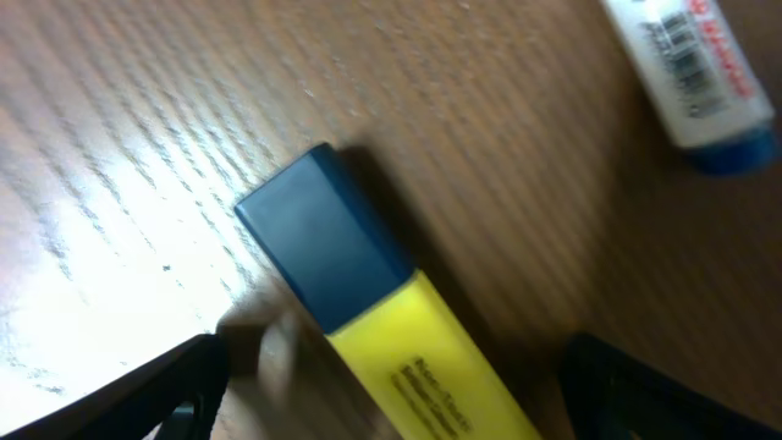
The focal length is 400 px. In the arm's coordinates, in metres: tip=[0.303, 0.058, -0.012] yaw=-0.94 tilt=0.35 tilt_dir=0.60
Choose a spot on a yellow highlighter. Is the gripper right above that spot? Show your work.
Yellow highlighter: pixel (416, 355)
Spot straight below the gripper: (386, 363)
Error right in the picture ≈ 0.006 m
Error up in the picture ≈ 0.008 m
Picture right, in the arm's axes = (cos(yaw), sin(yaw)) = (cos(-0.94), sin(-0.94)) = (0.590, -0.808)
Picture up, in the arm's axes = (-sin(yaw), cos(yaw)) = (0.808, 0.590)
Move = error right × picture right + error up × picture up = 0.006 × (0.590, -0.808) + 0.008 × (0.808, 0.590) = (0.010, 0.000) m
Goal = tip + move = (0.303, 0.058) + (0.010, 0.000) = (0.313, 0.058) m
Length of the move = √(0.010² + 0.000²) = 0.010 m
Lined up (within 0.02 m)? 0.010 < 0.02, so yes
